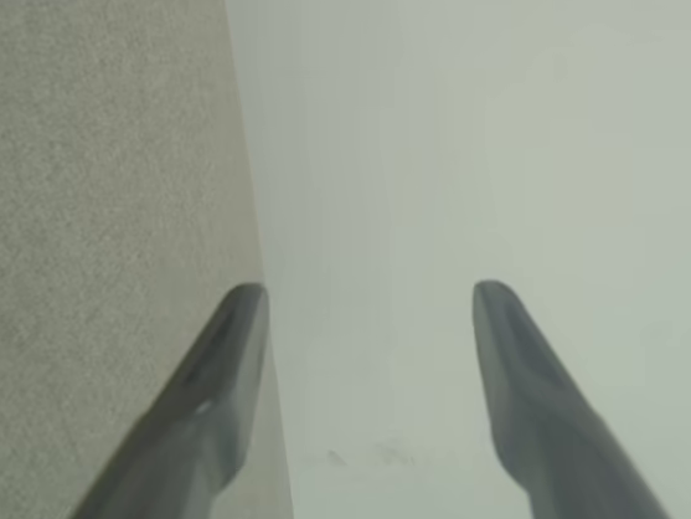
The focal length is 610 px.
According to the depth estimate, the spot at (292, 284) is 0.749 m from the camera.
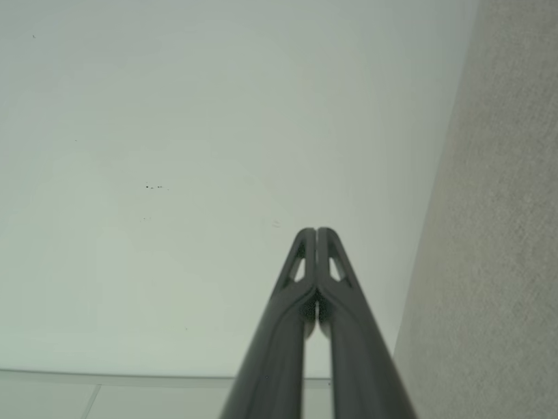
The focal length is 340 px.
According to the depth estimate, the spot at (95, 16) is 0.551 m from the camera.
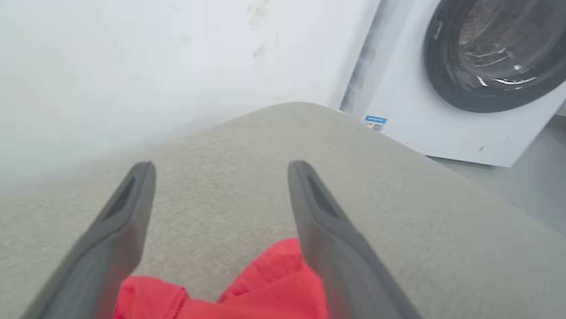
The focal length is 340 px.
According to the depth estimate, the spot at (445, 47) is 0.939 m from the camera.
